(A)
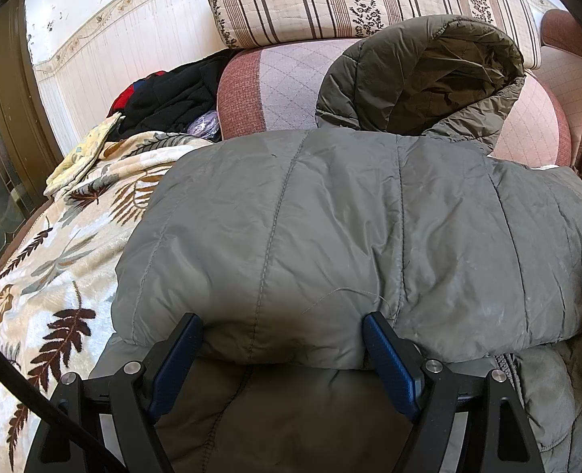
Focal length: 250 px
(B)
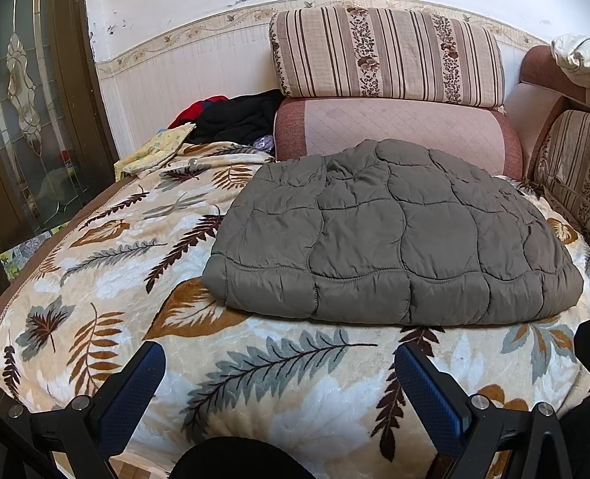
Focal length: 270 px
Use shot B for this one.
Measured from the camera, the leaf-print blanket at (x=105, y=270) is 40.6 centimeters away.
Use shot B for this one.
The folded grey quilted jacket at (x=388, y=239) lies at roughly 27.6 centimeters from the camera.
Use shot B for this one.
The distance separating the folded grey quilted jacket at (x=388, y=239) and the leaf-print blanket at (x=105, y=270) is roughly 46.4 centimeters.
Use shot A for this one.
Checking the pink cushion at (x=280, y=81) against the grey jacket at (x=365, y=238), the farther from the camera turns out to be the pink cushion.
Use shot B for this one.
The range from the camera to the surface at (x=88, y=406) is 5.4 centimeters.
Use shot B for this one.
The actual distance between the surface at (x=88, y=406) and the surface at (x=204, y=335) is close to 24.4 centimeters.
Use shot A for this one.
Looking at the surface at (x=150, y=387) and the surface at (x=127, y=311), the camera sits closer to the surface at (x=150, y=387).
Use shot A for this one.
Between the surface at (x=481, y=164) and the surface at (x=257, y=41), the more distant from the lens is the surface at (x=257, y=41).
